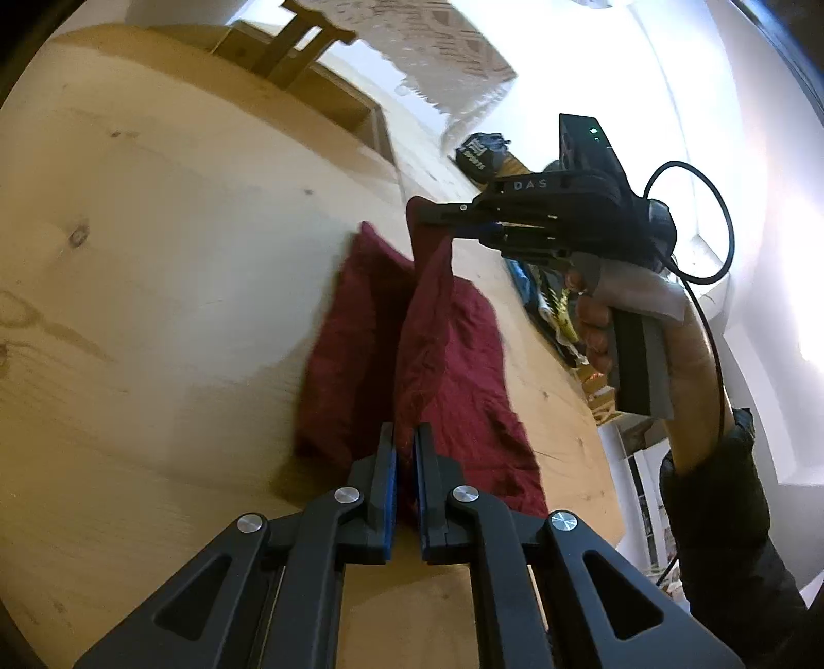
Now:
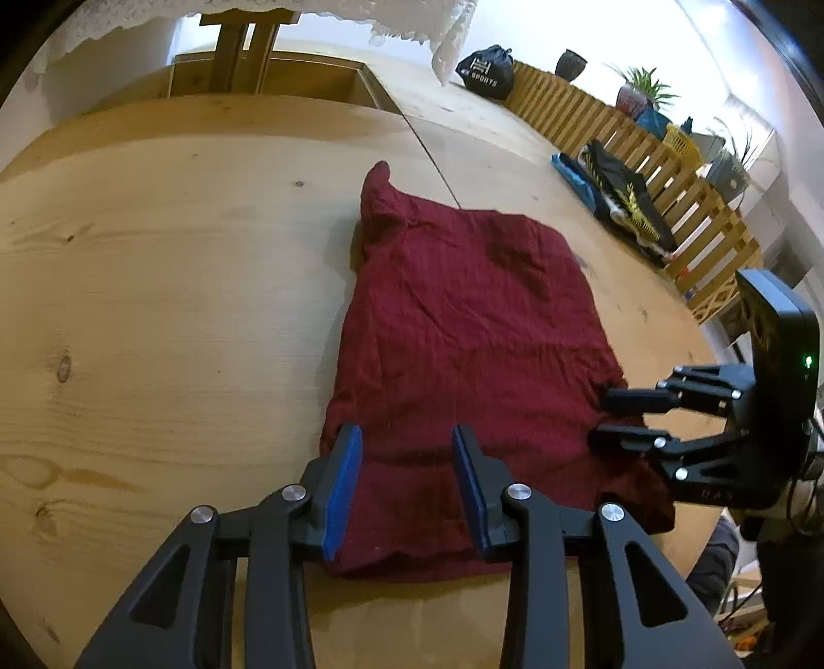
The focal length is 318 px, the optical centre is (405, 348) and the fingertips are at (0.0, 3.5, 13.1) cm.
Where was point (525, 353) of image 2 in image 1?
[450, 377]
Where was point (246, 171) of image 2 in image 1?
[270, 161]
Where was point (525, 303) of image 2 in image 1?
[453, 344]
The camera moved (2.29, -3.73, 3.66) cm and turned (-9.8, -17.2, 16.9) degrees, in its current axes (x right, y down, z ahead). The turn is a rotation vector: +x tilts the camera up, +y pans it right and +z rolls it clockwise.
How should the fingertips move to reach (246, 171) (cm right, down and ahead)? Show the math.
Same point in image 1: (270, 161)
Lens distortion: too large to triangulate
Depth ~ 20.4 cm
Right of the camera ~ -12.8 cm
Down from the camera ~ -14.3 cm
Offset = (right, down, depth) - fingertips = (-12.8, -14.3, 20.4) - (0.0, 3.5, 13.1) = (-12.8, -17.8, 7.3) cm
If I closed now, would that point be between the fingertips? no
